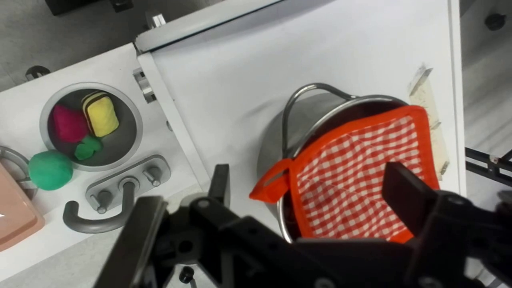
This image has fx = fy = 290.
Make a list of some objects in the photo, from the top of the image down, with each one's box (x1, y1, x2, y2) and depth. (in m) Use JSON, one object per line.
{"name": "metal pot", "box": [257, 83, 407, 243], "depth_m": 0.190}
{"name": "yellow plush toy", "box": [82, 91, 119, 137], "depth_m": 0.525}
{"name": "pink plush toy", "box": [52, 104, 88, 143], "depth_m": 0.525}
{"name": "red checkered pot holder", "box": [250, 106, 439, 243], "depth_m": 0.192}
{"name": "small green plush toy", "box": [74, 135, 102, 161], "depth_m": 0.562}
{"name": "green plush ball", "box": [28, 150, 73, 190], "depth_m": 0.482}

